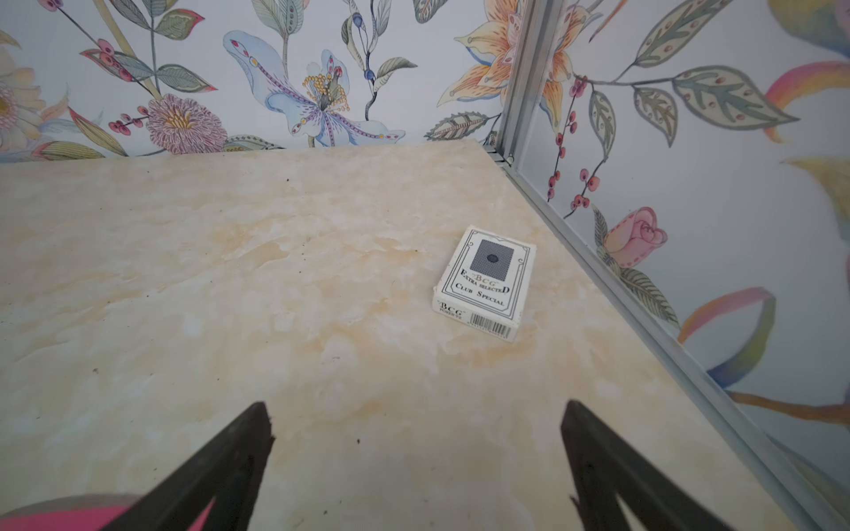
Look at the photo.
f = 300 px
How wide is the card box seen at (x=485, y=281) where the fingers would close on it, in centimetres? Round it. Leave out the unit.
7
